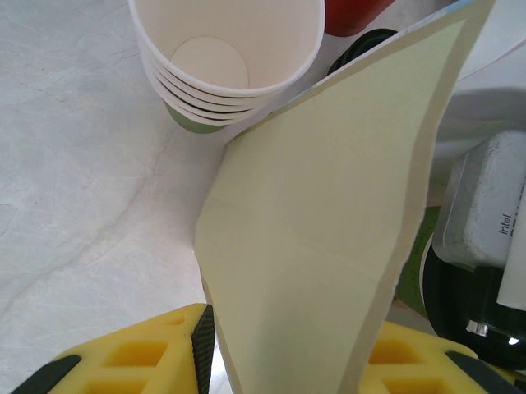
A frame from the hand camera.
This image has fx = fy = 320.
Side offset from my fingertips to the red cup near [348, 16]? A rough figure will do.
Something like 0.09 m right.
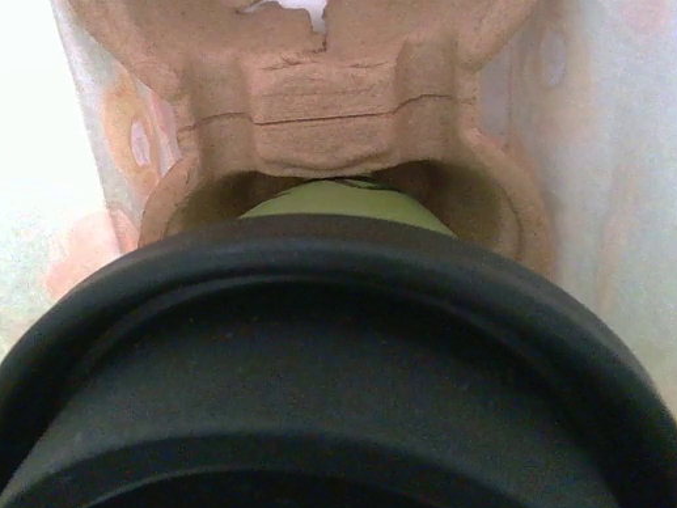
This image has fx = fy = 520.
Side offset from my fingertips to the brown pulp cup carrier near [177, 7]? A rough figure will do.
Something like 0.03 m left.
